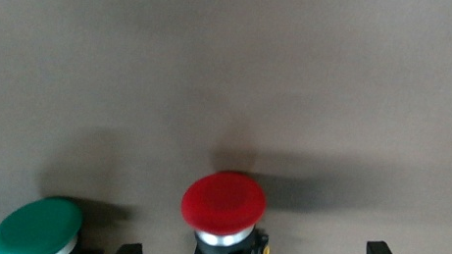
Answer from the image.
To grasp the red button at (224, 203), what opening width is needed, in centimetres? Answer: About 3.8 centimetres
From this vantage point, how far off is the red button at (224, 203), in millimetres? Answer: About 175 millimetres
